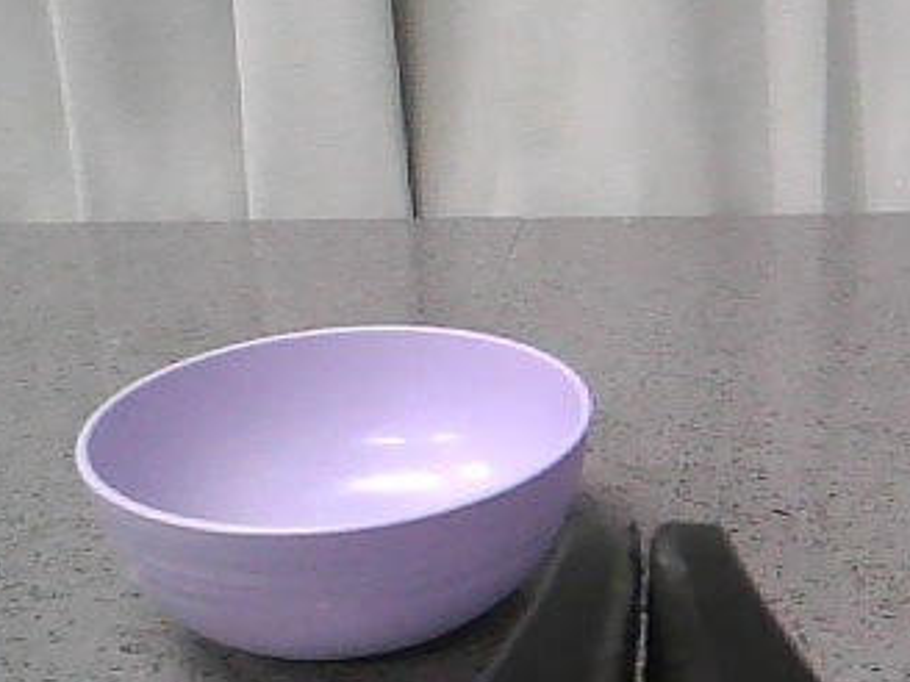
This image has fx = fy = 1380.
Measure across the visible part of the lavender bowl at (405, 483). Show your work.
Real size ≈ 11.4 cm
Opposite edges: (105, 526), (580, 458)
Size in pixels = √((580 - 105)² + (526 - 458)²) = 480 px
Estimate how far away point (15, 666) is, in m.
0.365
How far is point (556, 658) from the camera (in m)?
0.092
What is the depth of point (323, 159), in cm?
77.8
